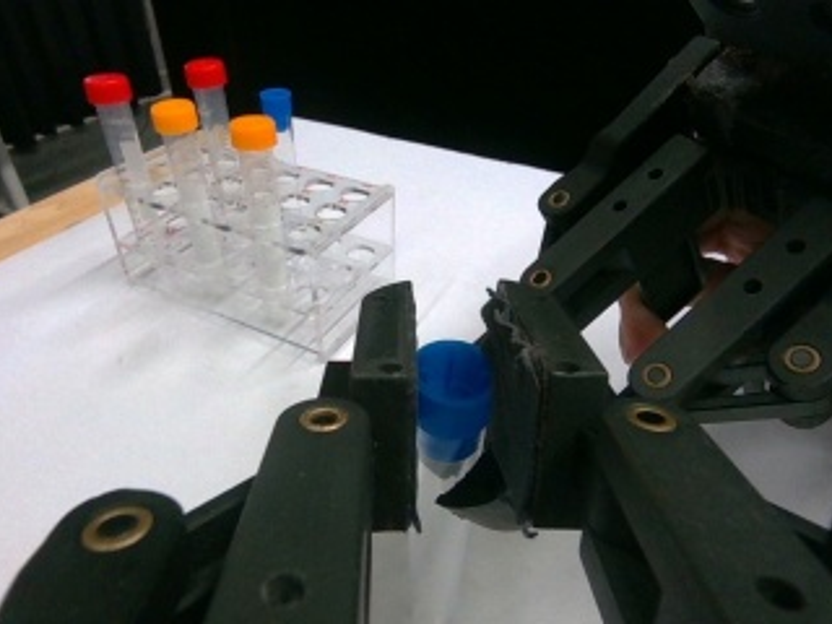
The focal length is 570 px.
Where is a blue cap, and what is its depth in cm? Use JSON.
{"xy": [456, 370], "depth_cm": 9.3}
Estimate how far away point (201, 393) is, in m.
0.288
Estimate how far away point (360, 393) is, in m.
0.076
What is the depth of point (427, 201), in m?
0.459
